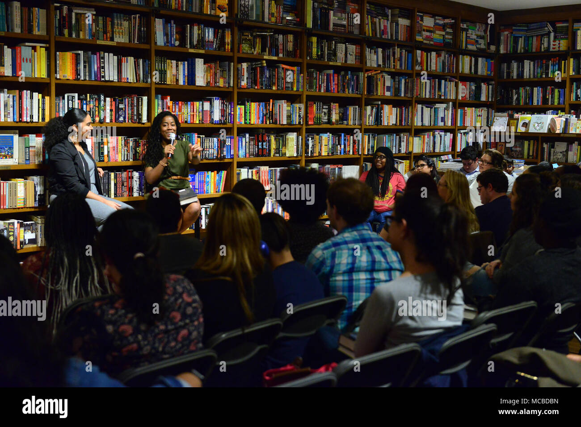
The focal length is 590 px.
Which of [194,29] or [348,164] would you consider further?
[348,164]

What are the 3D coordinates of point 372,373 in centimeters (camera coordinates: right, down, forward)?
(26, 50, 184)

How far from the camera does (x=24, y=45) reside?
4.84m

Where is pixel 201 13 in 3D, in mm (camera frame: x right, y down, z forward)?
(-878, -1971, 5805)

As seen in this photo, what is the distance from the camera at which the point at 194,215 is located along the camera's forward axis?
5.67 meters

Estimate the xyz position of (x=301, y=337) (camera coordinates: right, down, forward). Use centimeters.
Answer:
(4, 49, 235)

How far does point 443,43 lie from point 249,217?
6.87 meters

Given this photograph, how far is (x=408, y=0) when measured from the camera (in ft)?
25.3

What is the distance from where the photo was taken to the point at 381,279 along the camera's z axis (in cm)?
261

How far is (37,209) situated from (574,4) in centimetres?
741

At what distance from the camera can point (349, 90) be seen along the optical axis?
7.30m

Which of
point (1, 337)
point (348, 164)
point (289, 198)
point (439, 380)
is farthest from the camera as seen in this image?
point (348, 164)

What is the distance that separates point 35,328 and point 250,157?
5.24m

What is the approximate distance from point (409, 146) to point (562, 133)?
212cm

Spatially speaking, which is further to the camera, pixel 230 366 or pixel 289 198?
pixel 289 198

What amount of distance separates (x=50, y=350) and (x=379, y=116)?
6714 millimetres

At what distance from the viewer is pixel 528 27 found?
8.70 m

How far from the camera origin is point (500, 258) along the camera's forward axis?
3.36 metres

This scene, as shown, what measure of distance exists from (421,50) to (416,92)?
1.95 feet

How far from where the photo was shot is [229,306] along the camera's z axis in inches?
84.2

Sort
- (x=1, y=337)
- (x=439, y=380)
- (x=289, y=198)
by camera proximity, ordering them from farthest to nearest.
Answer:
1. (x=289, y=198)
2. (x=439, y=380)
3. (x=1, y=337)

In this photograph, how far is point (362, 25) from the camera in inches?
287

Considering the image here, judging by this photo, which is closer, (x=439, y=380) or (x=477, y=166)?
(x=439, y=380)
